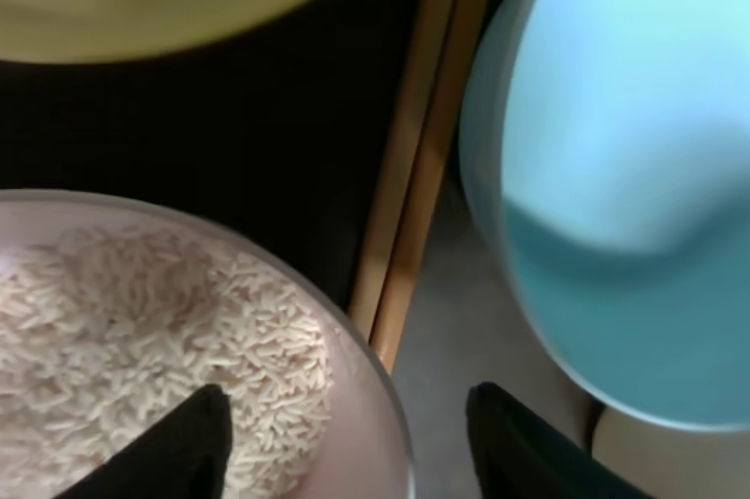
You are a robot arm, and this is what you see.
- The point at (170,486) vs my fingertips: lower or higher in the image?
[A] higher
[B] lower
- B
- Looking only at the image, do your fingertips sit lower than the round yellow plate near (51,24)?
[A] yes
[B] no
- A
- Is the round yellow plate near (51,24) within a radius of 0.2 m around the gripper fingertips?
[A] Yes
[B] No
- A
